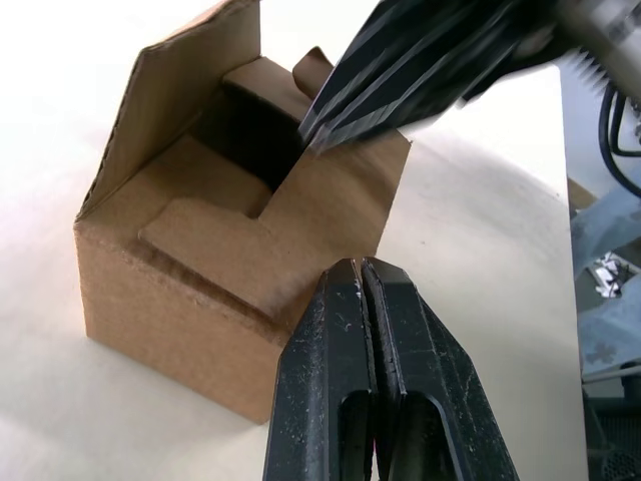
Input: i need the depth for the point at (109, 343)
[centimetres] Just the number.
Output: 12.2
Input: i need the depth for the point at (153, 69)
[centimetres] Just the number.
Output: 7.5
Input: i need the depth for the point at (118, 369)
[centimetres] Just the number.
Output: 12.4
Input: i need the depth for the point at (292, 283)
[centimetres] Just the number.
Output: 9.5
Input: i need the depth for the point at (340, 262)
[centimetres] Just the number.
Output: 9.7
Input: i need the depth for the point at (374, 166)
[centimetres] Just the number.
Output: 13.5
